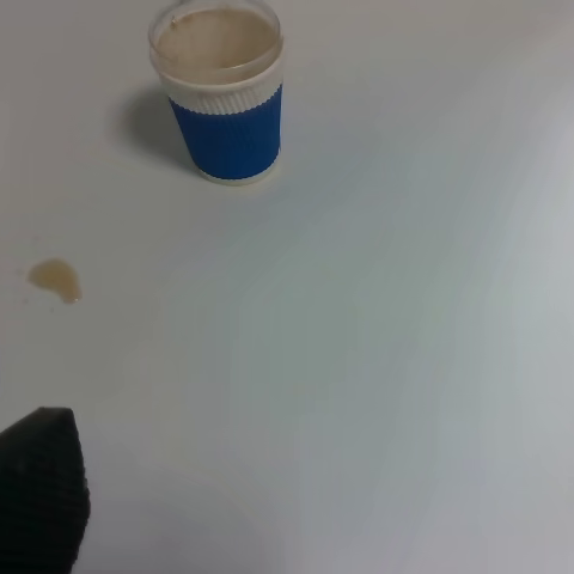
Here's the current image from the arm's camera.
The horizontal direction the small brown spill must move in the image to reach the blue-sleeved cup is right.
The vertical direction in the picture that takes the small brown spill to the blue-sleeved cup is up.
